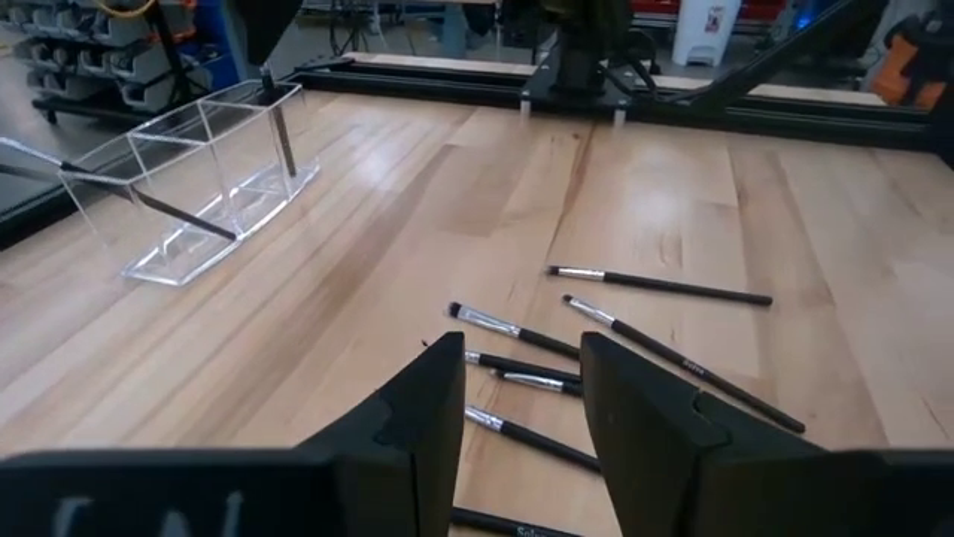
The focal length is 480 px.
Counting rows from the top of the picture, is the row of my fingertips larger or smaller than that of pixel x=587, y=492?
smaller
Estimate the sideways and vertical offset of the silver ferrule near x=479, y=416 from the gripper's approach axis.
left 1.1 cm / down 8.9 cm
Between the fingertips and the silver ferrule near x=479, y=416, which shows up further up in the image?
the fingertips
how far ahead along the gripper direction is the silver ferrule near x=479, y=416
9.9 cm
